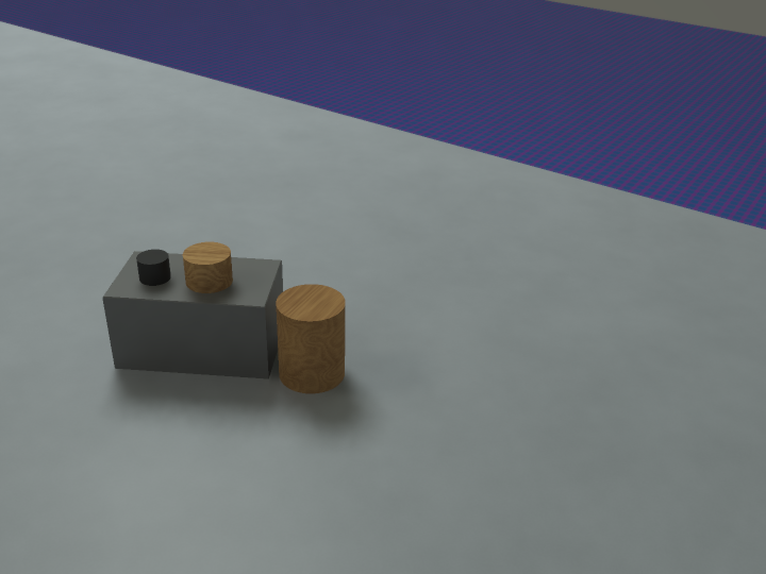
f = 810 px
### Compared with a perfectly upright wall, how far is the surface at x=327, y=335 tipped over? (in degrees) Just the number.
0

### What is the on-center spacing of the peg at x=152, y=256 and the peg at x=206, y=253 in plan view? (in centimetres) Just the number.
3

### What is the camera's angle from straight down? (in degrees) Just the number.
59

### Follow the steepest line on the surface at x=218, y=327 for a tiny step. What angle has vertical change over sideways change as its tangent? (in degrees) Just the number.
90

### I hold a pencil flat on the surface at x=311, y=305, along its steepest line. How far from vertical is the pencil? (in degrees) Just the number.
90

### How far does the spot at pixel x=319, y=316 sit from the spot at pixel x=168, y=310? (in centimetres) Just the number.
8

